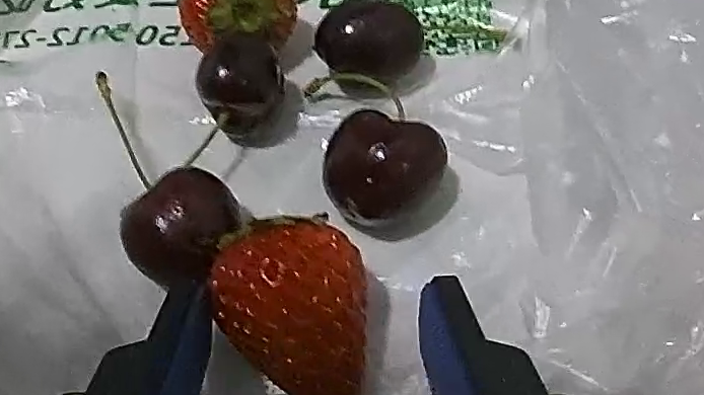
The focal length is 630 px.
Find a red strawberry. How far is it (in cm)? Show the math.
Pixel: (291, 282)
Opposite edges: (286, 392), (289, 217)
Size in pixels = sqrt((289 - 286)^2 + (392 - 217)^2) = 175 px
True size ≈ 3.4 cm
Distance from the camera = focal length * true size / size in pixels = 630 * 3.4 / 175 = 12.2 cm
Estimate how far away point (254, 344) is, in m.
0.113
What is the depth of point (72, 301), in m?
0.142
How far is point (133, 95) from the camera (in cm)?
18.9
